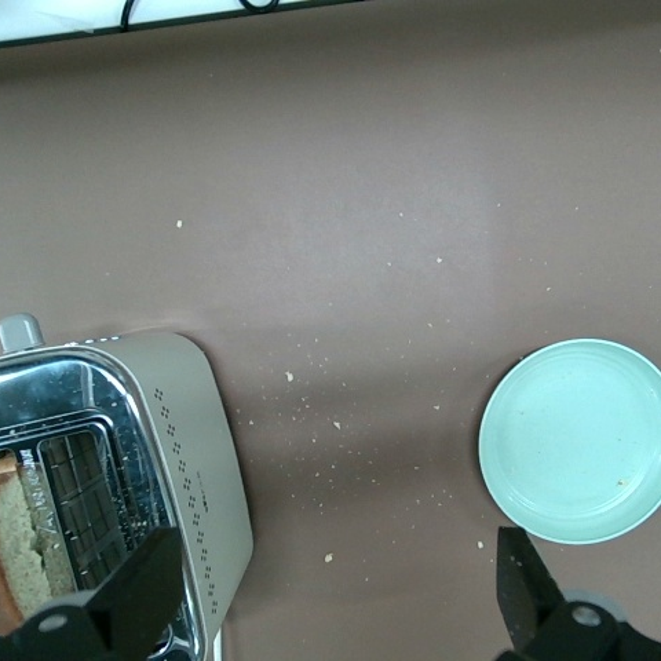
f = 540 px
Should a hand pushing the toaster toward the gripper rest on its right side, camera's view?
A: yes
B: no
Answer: B
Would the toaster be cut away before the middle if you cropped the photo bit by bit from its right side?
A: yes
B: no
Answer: B
